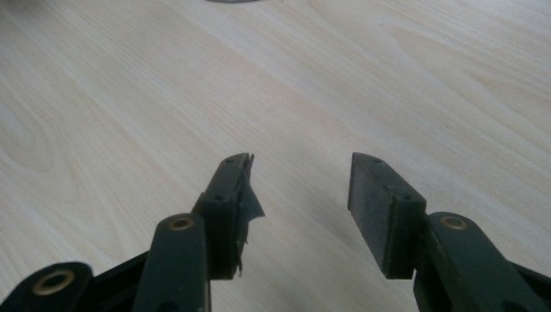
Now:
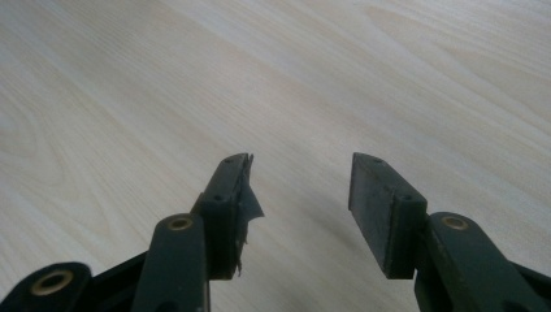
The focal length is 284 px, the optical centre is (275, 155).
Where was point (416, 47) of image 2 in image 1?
[446, 75]
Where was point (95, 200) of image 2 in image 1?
[109, 221]
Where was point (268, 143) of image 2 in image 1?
[287, 171]
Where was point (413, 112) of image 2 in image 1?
[441, 145]
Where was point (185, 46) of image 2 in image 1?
[203, 62]
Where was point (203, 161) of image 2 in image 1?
hidden
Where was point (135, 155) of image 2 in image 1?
[150, 175]
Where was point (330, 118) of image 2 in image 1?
[353, 148]
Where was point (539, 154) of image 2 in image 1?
out of view
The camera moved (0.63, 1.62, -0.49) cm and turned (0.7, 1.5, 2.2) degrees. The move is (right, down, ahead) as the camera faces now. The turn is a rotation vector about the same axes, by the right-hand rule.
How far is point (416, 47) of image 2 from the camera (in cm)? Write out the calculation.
Same point in image 1: (446, 75)
Lens distortion: small
Without the rotation = (446, 75) rotated by (-0.7, -1.5, -2.2) degrees = (432, 74)
Disparity in y = 74 - 47 = 27 px
Pixels from centre = 74 - 155 = -81 px
Depth = (focal length * move down - pixels from centre * move ahead) / disparity = (284 * 1.62 - (-81) * (-0.49)) / 27 = (460.08 - 39.69) / 27 = 420.39 / 27 = 15.6 cm
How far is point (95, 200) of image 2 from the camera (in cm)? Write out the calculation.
Same point in image 1: (109, 221)
Lens distortion: small
Without the rotation = (109, 221) rotated by (-0.7, -1.5, -2.2) degrees = (101, 232)
Disparity in y = 232 - 200 = 32 px
Pixels from centre = 232 - 155 = 77 px
Depth = (focal length * move down - pixels from centre * move ahead) / disparity = (284 * 1.62 - 77 * (-0.49)) / 32 = (460.08 - (-37.73)) / 32 = 497.81 / 32 = 15.6 cm
